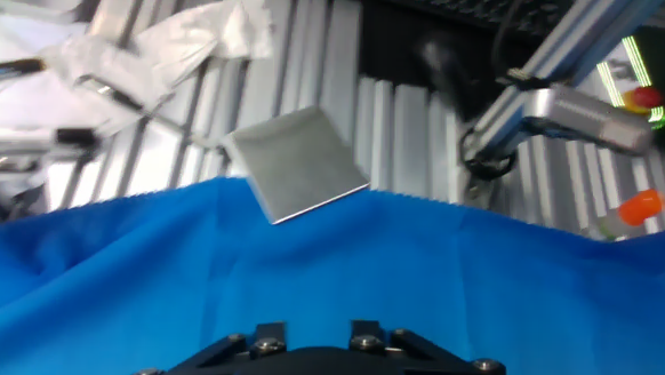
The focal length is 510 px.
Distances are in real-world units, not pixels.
[INFO] Euclidean pixel column 289, row 253–pixel column 163, row 133: 162 millimetres
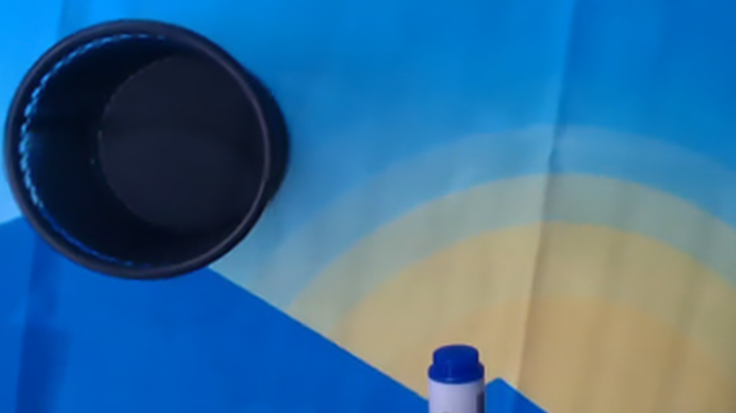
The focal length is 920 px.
[INFO] Euclidean pixel column 103, row 293–pixel column 289, row 295: 81 millimetres
